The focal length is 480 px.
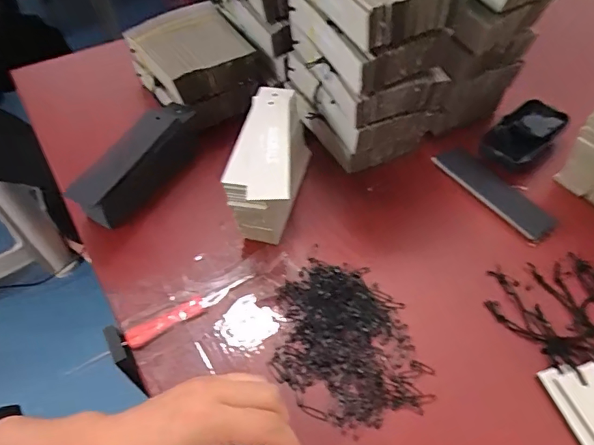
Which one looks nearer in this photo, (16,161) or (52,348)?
(16,161)

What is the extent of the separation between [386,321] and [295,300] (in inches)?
2.95

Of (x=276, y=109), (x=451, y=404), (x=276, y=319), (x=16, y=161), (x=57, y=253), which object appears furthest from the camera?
(x=57, y=253)

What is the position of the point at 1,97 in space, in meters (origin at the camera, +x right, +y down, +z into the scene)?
(-0.681, -0.288, 1.098)

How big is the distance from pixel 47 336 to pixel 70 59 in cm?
96.0

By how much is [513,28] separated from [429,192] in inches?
6.62

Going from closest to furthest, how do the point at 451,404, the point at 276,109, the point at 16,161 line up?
the point at 451,404
the point at 276,109
the point at 16,161

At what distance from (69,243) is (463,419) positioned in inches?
45.64

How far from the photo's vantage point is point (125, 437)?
0.282m

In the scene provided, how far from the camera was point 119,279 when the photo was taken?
39.8 cm

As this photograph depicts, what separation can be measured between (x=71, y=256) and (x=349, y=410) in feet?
3.678

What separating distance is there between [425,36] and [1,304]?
1282mm

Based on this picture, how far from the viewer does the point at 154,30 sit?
504 millimetres

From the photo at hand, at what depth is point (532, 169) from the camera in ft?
1.609

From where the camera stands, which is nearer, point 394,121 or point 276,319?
point 276,319

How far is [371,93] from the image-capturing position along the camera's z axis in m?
0.399

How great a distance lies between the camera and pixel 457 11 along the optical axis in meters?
0.370

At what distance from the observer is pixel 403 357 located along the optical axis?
364mm

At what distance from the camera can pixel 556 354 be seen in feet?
1.197

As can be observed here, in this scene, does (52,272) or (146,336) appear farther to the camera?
(52,272)

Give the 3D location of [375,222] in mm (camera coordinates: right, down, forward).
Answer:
(73, 0, 446)

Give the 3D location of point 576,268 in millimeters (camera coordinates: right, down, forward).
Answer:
(245, 40, 417)

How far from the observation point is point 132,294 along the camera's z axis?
1.281ft
